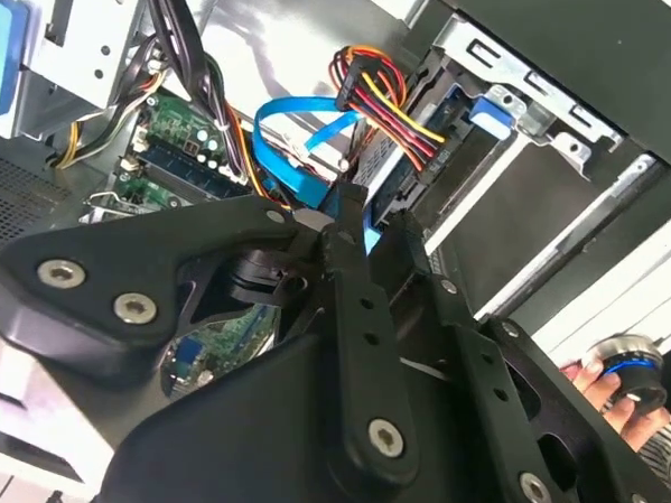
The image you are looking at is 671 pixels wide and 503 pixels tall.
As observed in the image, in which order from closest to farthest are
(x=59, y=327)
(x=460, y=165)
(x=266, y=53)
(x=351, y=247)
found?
1. (x=59, y=327)
2. (x=351, y=247)
3. (x=460, y=165)
4. (x=266, y=53)

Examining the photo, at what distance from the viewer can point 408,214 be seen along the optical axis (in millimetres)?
160

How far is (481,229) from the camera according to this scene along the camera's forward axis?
1.001ft

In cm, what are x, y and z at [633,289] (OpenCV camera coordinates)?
(27.8, 3.6, 40.6)

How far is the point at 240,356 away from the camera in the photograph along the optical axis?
1.366 feet

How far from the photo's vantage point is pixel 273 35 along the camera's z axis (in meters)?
0.311

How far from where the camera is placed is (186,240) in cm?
9.2

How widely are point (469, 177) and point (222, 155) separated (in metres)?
0.211

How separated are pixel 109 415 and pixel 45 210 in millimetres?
306

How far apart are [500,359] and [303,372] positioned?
45 mm

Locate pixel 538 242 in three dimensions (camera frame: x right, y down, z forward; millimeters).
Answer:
(105, -5, 227)

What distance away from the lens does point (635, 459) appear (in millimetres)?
91

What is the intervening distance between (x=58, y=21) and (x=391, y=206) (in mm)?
151

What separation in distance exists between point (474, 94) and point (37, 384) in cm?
16.7

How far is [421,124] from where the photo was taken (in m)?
0.189

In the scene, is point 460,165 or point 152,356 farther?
point 460,165

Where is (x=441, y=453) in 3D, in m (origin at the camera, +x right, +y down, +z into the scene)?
(0.019, 0.035, 0.078)

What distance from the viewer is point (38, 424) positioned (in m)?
0.073

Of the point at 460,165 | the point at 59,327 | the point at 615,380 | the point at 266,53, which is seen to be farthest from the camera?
the point at 615,380

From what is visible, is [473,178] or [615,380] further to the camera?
[615,380]

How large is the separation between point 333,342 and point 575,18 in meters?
0.134

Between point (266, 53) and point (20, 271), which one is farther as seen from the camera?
point (266, 53)

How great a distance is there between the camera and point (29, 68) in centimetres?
17.9
